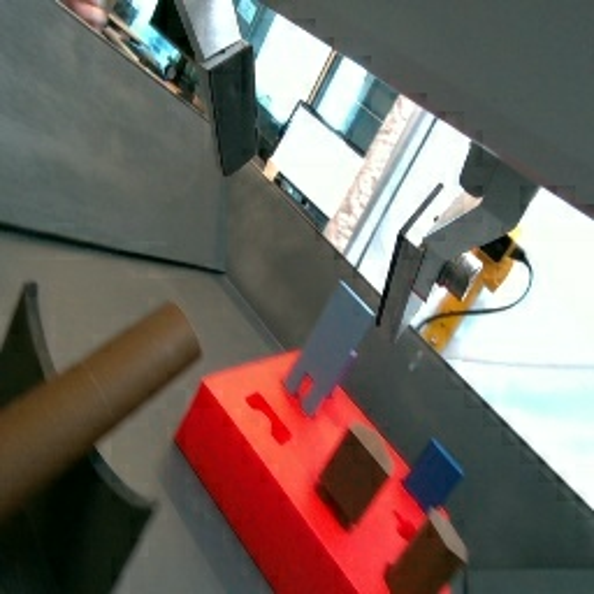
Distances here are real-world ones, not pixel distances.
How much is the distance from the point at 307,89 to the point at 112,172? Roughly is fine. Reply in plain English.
Around 347 cm, point to point.

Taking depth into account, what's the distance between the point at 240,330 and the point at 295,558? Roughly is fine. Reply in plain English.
I'd say 30 cm.

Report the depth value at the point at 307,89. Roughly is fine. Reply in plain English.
359 cm or so.

